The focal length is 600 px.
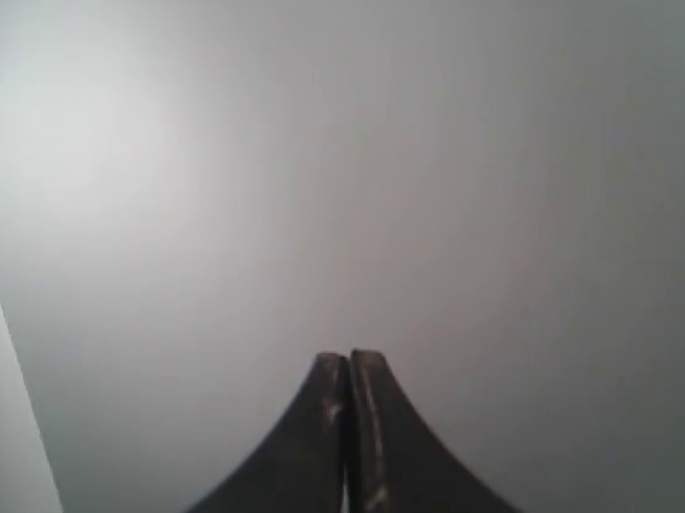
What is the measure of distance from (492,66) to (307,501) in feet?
2.892

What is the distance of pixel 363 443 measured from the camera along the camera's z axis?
0.296 feet

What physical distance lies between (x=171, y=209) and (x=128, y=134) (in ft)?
0.455

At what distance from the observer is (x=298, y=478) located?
0.074m

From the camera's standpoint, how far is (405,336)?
3.195ft

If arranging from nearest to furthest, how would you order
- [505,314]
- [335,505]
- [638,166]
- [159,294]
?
[335,505] → [638,166] → [505,314] → [159,294]

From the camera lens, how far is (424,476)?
75 mm

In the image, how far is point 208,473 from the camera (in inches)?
42.89

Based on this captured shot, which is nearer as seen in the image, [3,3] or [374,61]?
[374,61]

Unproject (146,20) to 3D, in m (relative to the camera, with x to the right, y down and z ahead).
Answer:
(-0.304, -0.368, 0.929)

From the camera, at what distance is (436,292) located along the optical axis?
952 millimetres

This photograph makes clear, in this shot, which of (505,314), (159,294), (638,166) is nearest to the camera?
(638,166)

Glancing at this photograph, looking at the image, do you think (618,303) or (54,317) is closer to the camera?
(618,303)

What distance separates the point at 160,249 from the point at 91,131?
22.0 centimetres

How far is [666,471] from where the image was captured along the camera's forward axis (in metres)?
0.942

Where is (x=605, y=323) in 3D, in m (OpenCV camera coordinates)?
(0.402, 0.102, 0.920)

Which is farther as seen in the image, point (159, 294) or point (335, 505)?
point (159, 294)

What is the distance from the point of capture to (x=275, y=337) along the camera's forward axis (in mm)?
1011

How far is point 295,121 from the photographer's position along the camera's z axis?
92.5 cm

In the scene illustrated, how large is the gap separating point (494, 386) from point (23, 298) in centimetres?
82.2

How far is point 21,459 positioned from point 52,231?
47.2cm

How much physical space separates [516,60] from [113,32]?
2.037 ft

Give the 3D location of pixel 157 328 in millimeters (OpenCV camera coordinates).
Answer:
(-318, 123, 1045)
